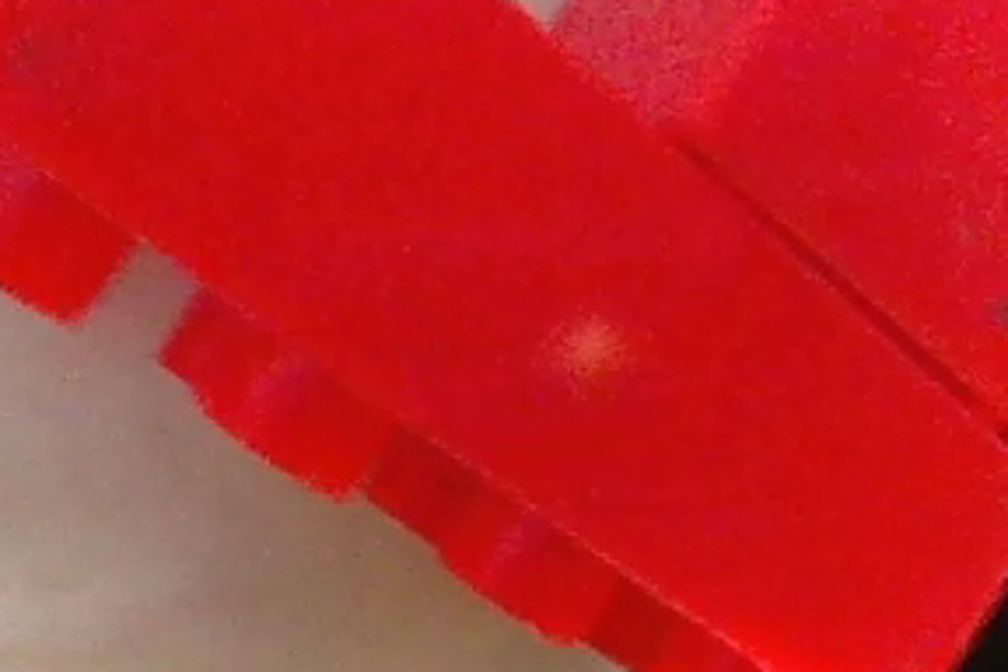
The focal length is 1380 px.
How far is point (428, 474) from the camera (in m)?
0.077
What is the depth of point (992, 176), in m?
0.076
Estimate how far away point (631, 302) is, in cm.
6.9
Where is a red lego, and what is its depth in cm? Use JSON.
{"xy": [484, 309], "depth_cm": 6.6}
